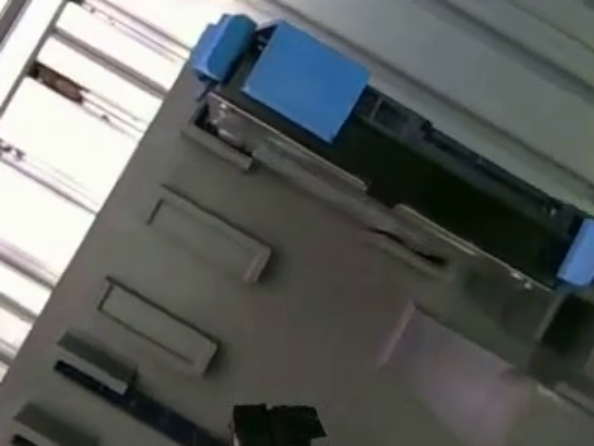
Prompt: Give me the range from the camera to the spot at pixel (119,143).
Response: 33 centimeters

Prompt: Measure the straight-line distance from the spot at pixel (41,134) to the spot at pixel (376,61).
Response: 16 centimeters

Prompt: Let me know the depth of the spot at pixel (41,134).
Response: 33 centimeters

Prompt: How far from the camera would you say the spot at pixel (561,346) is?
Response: 33 centimeters

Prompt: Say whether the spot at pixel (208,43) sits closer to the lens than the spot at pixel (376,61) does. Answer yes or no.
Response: yes

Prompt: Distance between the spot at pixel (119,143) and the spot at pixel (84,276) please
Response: 6 centimeters

